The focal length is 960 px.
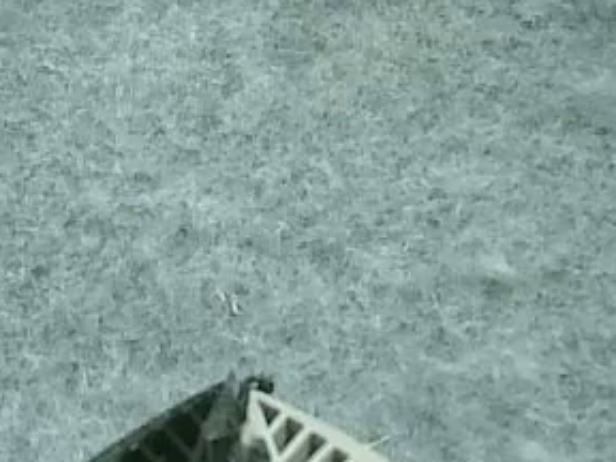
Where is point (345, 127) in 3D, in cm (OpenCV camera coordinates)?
(0.7, -1.9, 17.8)

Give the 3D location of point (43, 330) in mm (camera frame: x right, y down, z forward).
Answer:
(-47, 18, 170)

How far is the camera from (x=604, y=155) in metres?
0.169

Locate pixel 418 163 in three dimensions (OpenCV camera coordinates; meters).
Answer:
(0.020, -0.012, 0.173)

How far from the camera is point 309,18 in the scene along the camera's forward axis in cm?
18.8

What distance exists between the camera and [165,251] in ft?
0.568

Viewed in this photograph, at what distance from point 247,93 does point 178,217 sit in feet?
0.091

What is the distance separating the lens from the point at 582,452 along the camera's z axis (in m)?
0.151

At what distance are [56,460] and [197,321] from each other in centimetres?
3.3

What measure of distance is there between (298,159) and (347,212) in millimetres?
14

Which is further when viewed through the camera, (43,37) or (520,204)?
(43,37)

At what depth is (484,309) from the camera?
0.162m

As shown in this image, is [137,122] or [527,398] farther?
[137,122]

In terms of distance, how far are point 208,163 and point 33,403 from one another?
0.174ft

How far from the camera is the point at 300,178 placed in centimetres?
17.5

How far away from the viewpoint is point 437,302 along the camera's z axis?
0.535 feet

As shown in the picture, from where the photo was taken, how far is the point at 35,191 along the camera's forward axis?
0.181m

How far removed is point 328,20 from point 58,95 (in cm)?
5.5

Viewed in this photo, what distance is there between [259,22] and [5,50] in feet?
0.171

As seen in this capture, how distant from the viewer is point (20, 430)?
163 mm
